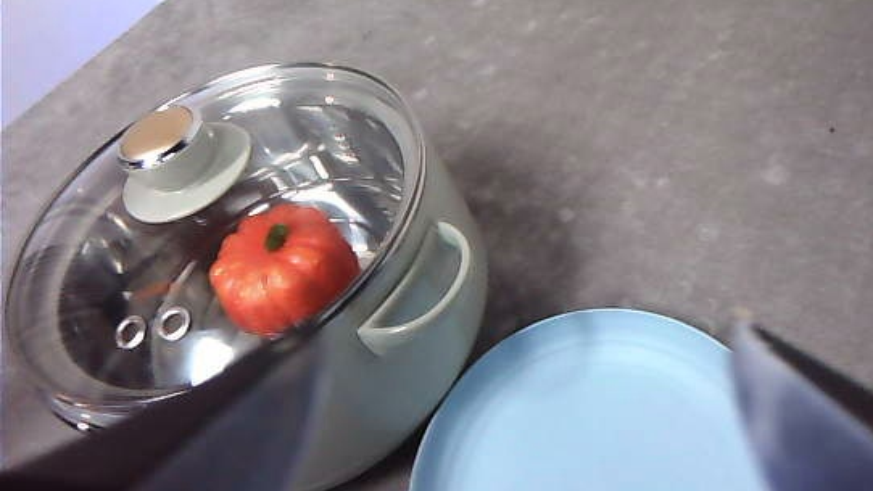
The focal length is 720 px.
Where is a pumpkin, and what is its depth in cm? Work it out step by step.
Pixel: (282, 268)
Endpoints: (223, 307), (335, 229)
Apparent span = √((335 - 223)² + (307 - 229)²) = 136 px
True span ≈ 7.5 cm
Distance from the camera = focal length × true span / apparent span = 720 × 7.5 / 136 = 39.7 cm
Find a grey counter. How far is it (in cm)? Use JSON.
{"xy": [773, 68], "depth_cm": 56.7}
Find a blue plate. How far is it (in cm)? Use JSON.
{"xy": [630, 438], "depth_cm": 40.1}
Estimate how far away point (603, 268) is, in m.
0.483
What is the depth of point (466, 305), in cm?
40.7
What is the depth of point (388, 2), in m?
0.773
